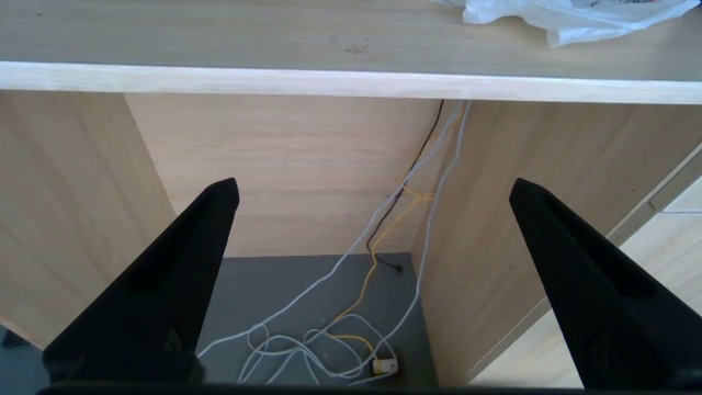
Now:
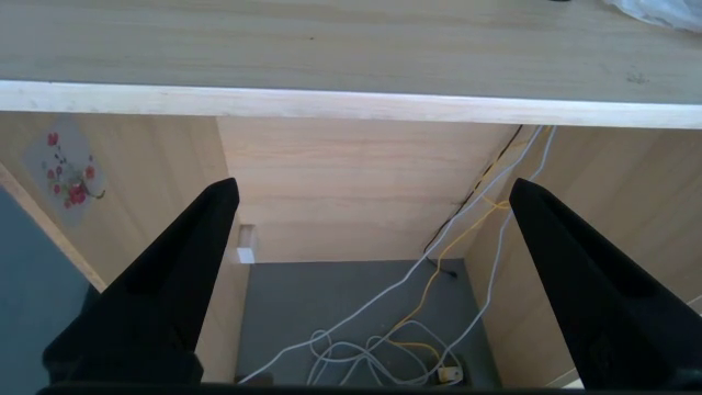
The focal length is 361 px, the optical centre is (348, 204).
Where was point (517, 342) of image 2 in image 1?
[446, 334]
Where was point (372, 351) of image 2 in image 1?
[308, 344]
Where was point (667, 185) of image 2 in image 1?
[543, 171]
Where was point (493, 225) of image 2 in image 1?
[429, 218]
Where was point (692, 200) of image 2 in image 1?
[559, 184]
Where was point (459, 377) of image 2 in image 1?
[393, 370]
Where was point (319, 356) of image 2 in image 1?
[255, 348]
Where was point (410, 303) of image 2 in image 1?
[352, 296]
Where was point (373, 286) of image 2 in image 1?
[316, 280]
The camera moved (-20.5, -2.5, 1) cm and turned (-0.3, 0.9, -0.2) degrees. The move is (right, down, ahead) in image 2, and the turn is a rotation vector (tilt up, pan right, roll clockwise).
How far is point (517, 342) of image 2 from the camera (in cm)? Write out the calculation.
In image 1: (446, 334)
Lens distortion: small
Without the rotation = (446, 334) rotated by (0.3, -0.9, 0.2) degrees = (439, 332)
Parallax in x = 439 − 517 = -78 px
Pixels from centre = 439 − 348 = 91 px
Depth = (focal length × move right − pixels from centre × move ahead) ÷ parallax = (361 × (-20.5) − 91 × 1) ÷ (-78) = (-7400.5 − 91) ÷ (-78) = -7491.5 ÷ (-78) = 96.0 cm
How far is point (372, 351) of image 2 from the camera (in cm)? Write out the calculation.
In image 1: (308, 344)
Lens distortion: small
Without the rotation = (308, 344) rotated by (0.3, -0.9, 0.2) degrees = (302, 342)
Parallax in x = 302 − 372 = -70 px
Pixels from centre = 302 − 348 = -46 px
Depth = (focal length × move right − pixels from centre × move ahead) ÷ parallax = (361 × (-20.5) − (-46) × 1) ÷ (-70) = (-7400.5 − (-46)) ÷ (-70) = -7354.5 ÷ (-70) = 105.1 cm
